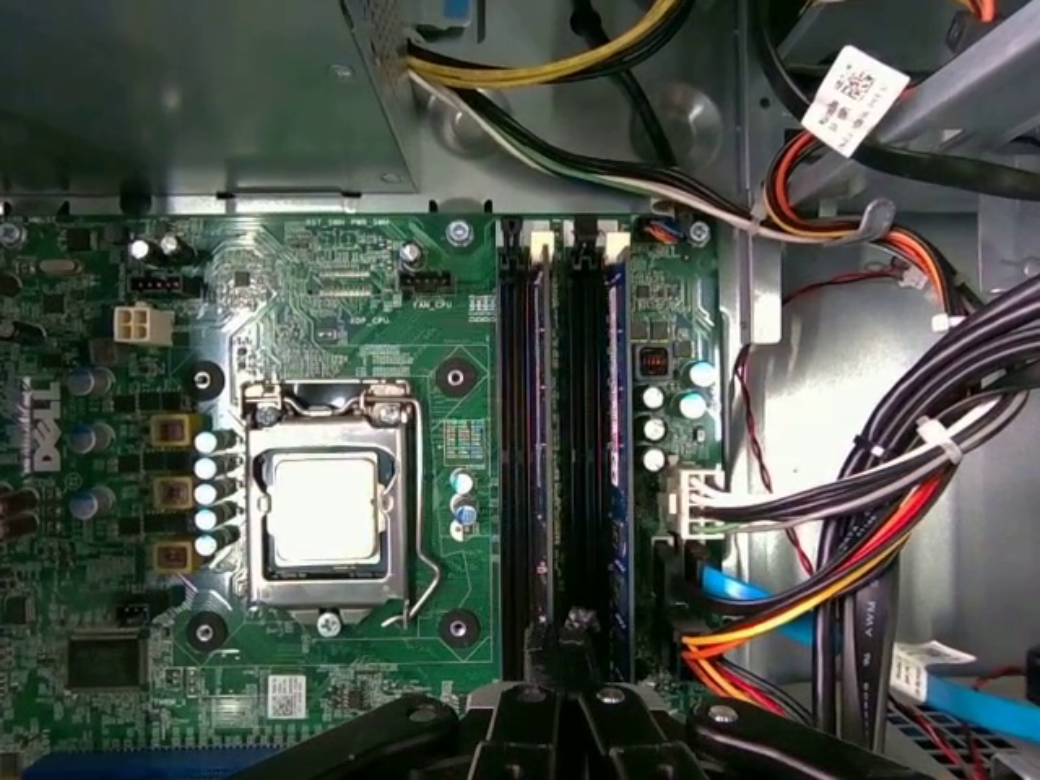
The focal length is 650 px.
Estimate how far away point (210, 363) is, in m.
0.19
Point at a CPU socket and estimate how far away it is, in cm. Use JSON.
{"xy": [333, 478], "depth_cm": 18.6}
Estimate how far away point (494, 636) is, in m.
0.19
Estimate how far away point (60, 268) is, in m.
0.19
